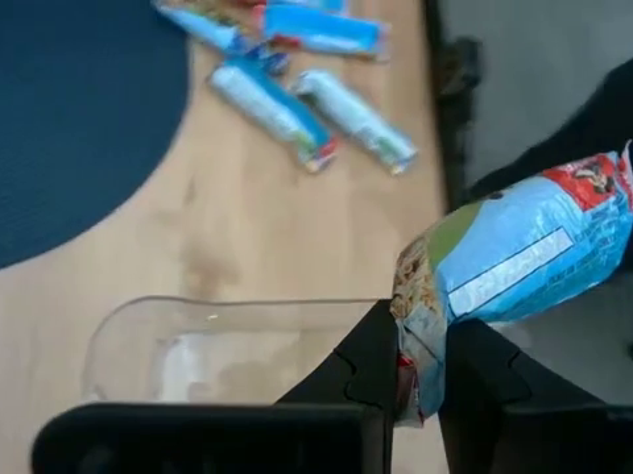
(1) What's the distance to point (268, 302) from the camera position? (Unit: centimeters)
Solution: 34.8 centimeters
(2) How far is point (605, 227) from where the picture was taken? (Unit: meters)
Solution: 0.096 meters
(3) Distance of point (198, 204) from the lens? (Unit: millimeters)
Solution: 364 millimeters
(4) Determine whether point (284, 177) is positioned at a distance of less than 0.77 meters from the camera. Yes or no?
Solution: yes
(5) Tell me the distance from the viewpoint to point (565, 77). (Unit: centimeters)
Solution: 158.3 centimeters
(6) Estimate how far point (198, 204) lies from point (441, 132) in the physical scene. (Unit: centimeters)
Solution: 25.3 centimeters
